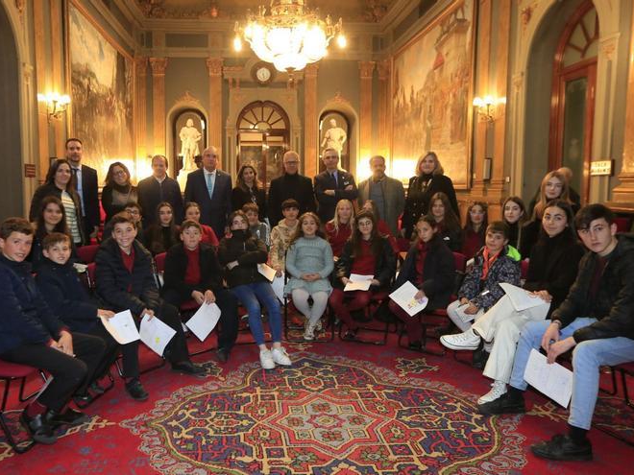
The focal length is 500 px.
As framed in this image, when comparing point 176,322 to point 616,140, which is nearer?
point 176,322

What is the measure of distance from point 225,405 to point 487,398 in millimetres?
1930

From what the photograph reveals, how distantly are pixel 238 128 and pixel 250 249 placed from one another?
37.2 ft

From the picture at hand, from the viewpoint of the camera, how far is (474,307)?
447 cm

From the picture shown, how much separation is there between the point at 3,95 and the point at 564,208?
8119mm

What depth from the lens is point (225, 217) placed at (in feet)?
21.6

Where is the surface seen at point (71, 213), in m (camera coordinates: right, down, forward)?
(-2.62, -0.26, 5.11)

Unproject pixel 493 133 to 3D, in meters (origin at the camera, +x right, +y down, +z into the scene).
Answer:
(3.36, -1.99, 9.78)

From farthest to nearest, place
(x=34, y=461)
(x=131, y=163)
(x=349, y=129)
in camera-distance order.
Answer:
(x=349, y=129) → (x=131, y=163) → (x=34, y=461)

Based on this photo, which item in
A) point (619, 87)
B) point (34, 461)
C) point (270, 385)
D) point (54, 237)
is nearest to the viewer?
point (34, 461)

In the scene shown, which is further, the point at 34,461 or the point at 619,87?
the point at 619,87

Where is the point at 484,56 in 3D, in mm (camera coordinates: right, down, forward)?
(3224, -3514, 9870)

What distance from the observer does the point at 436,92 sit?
12.1 meters

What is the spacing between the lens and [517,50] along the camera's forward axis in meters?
8.98

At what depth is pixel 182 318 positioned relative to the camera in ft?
17.2

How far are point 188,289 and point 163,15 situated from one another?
1285 cm

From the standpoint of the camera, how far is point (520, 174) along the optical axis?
890 cm

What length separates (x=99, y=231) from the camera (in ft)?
20.4

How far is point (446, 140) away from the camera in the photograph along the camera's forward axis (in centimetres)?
1159

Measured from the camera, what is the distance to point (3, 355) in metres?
2.95

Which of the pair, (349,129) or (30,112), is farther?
(349,129)

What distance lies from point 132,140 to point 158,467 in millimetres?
13147

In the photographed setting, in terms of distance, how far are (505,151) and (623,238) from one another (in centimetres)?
644
